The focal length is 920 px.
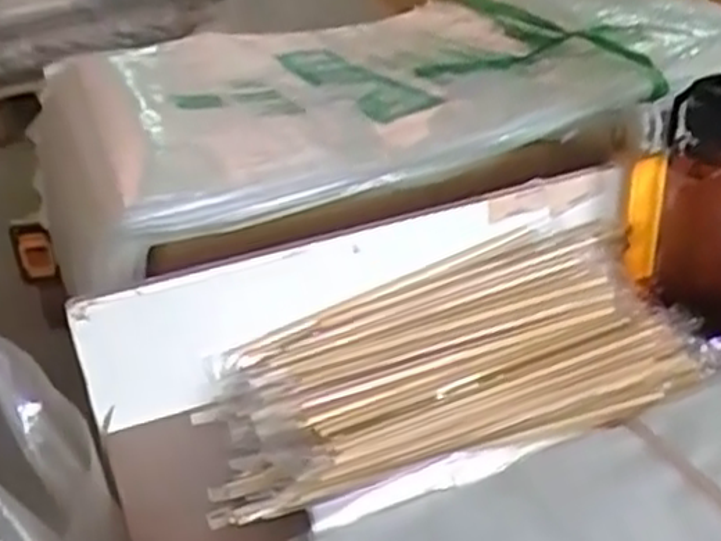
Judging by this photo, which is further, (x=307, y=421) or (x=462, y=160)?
(x=462, y=160)

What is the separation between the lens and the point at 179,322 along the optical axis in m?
0.642

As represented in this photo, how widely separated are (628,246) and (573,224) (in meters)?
0.055

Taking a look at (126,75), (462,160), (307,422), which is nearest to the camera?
(307,422)

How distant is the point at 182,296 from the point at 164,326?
1.08 inches

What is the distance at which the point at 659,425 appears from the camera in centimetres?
56.5

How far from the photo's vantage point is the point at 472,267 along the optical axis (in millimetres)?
708

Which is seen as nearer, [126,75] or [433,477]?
[433,477]

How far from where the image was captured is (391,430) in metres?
0.585

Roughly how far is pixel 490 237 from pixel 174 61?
38.7 centimetres

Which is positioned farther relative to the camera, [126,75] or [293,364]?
[126,75]

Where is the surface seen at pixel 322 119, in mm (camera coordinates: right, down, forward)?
(-32, -127, 786)

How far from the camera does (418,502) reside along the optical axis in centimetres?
51.9

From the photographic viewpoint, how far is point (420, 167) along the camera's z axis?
2.343ft

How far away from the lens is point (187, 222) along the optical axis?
2.085ft

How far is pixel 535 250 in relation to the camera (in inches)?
28.34

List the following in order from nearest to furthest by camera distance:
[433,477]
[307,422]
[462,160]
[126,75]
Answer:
[433,477]
[307,422]
[462,160]
[126,75]

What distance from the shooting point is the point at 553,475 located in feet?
1.753

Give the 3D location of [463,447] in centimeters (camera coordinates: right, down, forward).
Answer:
(6.3, 10.8, 56.3)

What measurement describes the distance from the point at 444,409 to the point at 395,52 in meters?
0.485

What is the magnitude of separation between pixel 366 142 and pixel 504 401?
23.6cm

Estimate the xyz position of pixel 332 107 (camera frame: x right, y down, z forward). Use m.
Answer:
(-0.026, -0.145, 0.834)

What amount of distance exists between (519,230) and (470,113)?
0.425 ft
